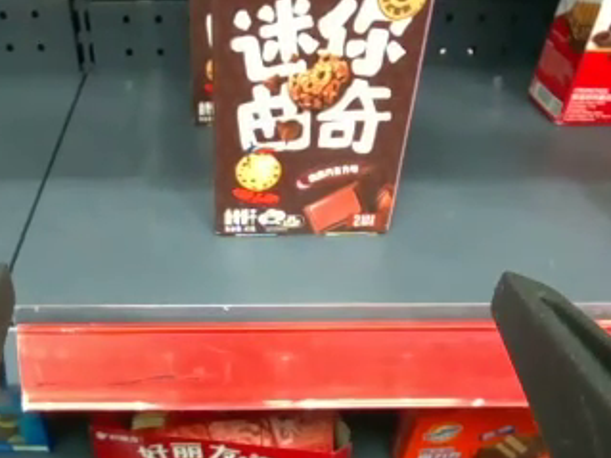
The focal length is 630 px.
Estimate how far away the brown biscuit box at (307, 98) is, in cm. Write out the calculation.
Physical size ≈ 8.8 cm
Opposite edges: (215, 98), (412, 98)
Size in the image = 412 - 215 = 197 px
Distance = focal length * physical size / size in the image = 630 * 8.8 / 197 = 28.1 cm
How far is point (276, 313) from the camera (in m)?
0.288
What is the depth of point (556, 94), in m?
0.421
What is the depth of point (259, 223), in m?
0.321
